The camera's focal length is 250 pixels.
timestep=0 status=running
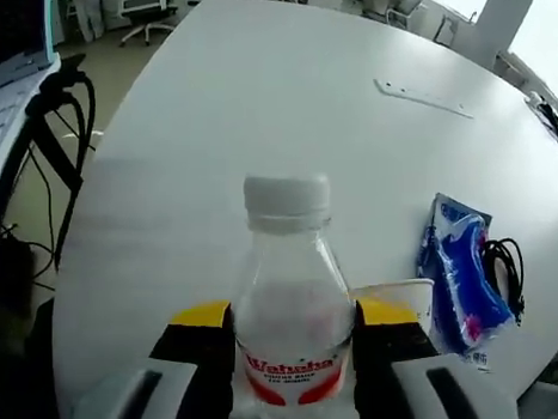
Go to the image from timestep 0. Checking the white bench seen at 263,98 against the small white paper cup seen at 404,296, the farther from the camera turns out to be the white bench.
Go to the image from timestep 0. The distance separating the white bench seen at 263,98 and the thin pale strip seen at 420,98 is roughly 13.4 inches.
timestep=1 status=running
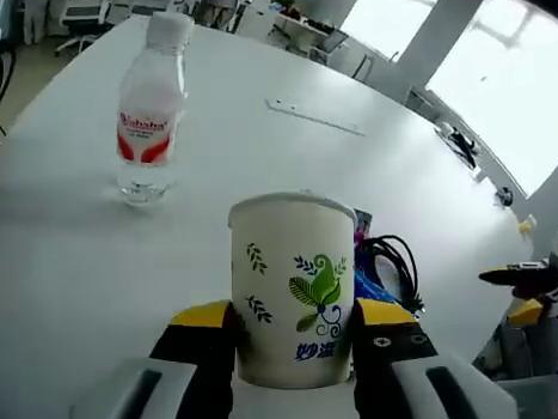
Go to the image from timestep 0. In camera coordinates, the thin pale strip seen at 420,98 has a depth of 16.9 inches.
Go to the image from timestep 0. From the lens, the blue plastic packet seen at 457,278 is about 8.0 inches away.
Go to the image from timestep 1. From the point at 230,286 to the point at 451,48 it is 129.0 inches.
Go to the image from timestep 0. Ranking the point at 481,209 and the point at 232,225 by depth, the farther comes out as the point at 481,209.
